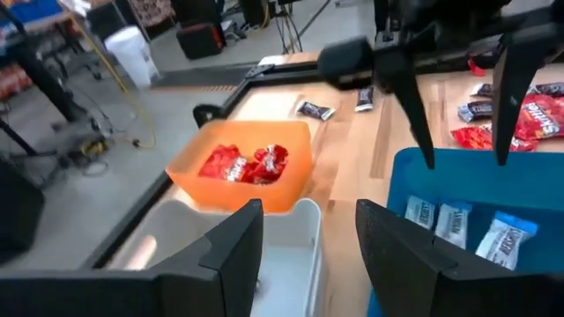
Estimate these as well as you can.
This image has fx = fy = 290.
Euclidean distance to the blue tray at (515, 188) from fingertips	28.0 centimeters
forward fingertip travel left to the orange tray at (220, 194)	23.3 centimeters
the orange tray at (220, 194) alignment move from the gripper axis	left by 9.3 centimeters / down by 10.9 centimeters
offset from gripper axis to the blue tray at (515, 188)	right by 22.0 centimeters / down by 6.7 centimeters
